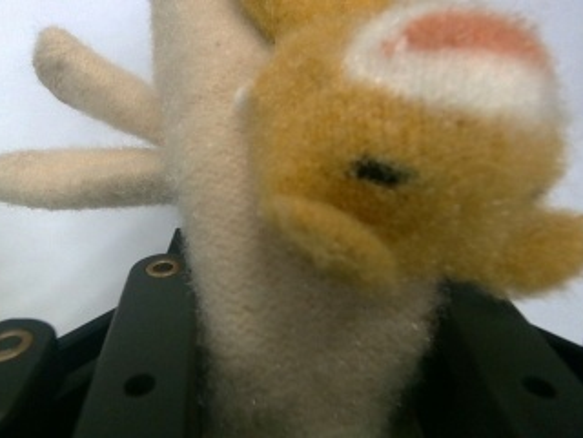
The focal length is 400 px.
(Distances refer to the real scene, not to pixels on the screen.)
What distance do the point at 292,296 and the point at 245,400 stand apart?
2.0cm

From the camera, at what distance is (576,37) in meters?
0.25

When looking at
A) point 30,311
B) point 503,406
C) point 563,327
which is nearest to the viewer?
point 503,406

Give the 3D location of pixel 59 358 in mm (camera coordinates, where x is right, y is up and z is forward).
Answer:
(-37, -22, 60)

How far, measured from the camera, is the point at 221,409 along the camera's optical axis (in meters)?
0.07

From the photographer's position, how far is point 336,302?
0.07 m

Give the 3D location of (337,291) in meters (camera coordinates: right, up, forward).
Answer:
(0.007, -0.012, 0.065)

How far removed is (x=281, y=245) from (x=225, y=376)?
0.082ft

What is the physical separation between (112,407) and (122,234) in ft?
0.51

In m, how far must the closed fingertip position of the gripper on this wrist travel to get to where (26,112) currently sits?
0.18

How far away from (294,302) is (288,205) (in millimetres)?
17

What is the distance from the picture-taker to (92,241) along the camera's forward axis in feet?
0.62

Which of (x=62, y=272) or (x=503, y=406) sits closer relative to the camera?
(x=503, y=406)

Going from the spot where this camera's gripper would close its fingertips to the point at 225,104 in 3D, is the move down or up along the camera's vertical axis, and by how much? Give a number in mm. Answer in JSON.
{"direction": "up", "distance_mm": 23}

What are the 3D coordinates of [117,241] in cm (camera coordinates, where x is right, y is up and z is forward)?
(-8.6, -1.1, 19.0)

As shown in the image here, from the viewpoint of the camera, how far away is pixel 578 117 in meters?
0.23

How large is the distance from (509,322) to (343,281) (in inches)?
1.15

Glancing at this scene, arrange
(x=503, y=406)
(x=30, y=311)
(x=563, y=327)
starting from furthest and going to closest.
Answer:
(x=563, y=327) → (x=30, y=311) → (x=503, y=406)

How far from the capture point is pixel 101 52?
0.22 meters

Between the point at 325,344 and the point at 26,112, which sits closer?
the point at 325,344

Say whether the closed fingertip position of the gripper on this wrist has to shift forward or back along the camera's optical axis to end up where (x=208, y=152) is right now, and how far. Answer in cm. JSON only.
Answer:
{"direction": "back", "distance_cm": 4.2}

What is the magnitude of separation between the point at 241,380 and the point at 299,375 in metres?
0.01

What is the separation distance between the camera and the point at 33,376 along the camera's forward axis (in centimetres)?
5.2

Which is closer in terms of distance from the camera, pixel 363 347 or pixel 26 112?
pixel 363 347

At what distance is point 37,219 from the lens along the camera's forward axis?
0.19 m

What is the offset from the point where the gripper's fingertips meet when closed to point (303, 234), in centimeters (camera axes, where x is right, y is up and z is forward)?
(0.1, 0.0, -5.2)

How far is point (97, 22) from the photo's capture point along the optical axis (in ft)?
0.73
